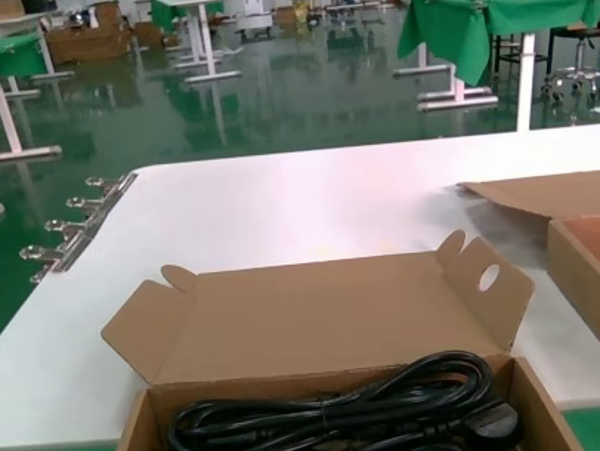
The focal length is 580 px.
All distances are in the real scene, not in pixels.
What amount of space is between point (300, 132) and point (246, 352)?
3.31 m

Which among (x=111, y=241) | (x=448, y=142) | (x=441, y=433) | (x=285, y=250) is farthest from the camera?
(x=448, y=142)

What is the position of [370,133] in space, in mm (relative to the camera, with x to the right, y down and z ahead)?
(419, -543, 3481)

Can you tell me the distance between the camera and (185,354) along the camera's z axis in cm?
41.8

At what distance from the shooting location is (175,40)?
20.119 ft

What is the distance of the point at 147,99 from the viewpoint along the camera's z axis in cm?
487.7

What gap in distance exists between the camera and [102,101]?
4.99 m

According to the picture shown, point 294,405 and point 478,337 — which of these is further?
point 478,337

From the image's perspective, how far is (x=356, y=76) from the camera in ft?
15.85

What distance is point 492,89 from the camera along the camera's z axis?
4098mm

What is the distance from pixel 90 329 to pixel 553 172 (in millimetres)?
589

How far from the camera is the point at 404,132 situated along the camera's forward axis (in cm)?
344.2

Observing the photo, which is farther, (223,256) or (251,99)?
(251,99)

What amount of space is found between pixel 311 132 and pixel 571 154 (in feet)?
9.49

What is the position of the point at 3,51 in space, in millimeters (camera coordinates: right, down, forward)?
(-1566, -920, 3123)

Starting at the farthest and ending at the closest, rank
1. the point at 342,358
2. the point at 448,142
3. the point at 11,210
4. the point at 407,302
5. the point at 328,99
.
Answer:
the point at 328,99 > the point at 11,210 > the point at 448,142 > the point at 407,302 > the point at 342,358

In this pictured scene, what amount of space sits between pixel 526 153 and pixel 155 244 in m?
0.53

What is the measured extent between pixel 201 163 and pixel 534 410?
2.257ft

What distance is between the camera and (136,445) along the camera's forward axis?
33.5cm

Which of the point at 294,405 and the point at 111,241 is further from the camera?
the point at 111,241

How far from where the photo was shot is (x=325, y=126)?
370.0cm

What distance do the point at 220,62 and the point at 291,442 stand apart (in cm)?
574.6

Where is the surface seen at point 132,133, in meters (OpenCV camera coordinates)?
(-1.147, -0.625, 4.026)
